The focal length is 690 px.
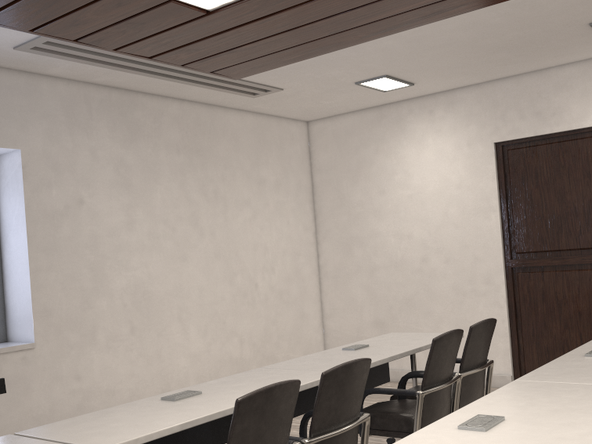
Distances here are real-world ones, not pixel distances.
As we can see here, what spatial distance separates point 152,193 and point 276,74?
4.90ft

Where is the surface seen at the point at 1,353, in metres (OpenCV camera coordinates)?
(-2.07, 0.92, 4.86)

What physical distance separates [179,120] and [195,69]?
2.65 metres

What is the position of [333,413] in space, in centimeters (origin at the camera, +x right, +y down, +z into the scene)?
(16, 82, 295)

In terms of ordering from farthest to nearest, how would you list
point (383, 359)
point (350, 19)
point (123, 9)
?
point (383, 359) > point (350, 19) > point (123, 9)

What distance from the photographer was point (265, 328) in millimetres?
7089

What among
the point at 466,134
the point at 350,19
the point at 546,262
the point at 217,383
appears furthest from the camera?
the point at 466,134

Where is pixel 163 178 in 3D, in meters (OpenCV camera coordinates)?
(-1.18, -0.39, 6.20)

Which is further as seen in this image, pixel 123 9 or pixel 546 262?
pixel 546 262

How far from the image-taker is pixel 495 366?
6634mm

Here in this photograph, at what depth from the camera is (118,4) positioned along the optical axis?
282cm

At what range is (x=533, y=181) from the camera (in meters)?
6.45

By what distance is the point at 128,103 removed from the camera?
5.96 metres

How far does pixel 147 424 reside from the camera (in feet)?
9.01

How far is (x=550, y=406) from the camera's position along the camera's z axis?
2519mm

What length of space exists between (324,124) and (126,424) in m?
5.52

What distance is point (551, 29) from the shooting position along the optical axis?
16.9 feet

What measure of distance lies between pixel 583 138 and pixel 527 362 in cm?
212

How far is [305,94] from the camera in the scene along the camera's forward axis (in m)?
6.63

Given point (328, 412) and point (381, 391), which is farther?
point (381, 391)

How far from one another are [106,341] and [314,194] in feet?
10.5

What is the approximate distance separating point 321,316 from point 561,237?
110 inches

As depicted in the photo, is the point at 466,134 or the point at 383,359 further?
the point at 466,134
